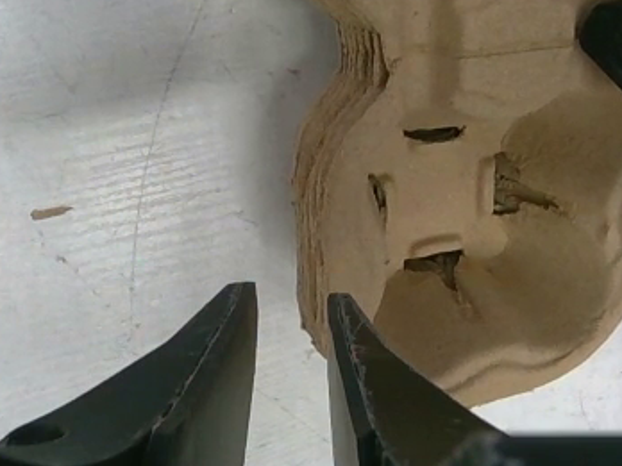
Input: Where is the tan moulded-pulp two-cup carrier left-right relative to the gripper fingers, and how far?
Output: Right: 58 mm
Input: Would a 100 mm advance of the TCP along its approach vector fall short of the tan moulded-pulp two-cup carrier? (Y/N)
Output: N
